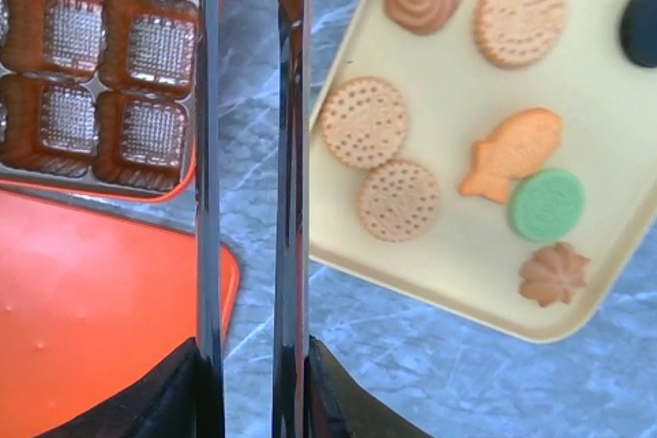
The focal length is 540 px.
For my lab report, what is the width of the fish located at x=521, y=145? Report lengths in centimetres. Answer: 3.3 centimetres
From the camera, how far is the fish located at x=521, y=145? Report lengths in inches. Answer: 11.6 inches
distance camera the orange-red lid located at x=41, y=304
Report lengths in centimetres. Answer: 32.6 centimetres
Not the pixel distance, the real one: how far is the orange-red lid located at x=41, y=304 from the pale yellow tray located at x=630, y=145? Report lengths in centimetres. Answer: 36.7 centimetres
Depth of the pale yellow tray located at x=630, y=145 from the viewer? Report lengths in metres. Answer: 0.317 metres
